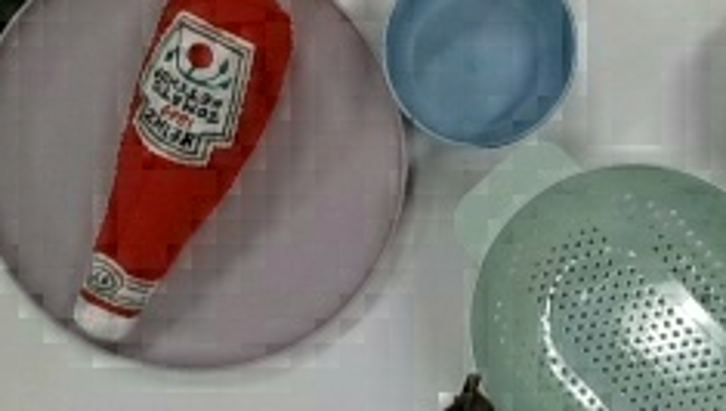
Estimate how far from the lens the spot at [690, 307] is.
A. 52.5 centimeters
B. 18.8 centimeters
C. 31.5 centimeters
A
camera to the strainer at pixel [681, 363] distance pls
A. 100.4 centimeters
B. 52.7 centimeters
B
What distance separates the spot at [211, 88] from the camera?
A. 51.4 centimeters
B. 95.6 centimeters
A
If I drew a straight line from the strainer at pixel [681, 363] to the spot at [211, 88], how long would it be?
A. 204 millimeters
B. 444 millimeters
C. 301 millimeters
C
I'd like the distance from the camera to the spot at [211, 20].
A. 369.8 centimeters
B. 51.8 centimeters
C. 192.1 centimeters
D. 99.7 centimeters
B
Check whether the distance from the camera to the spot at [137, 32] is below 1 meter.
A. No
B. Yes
B
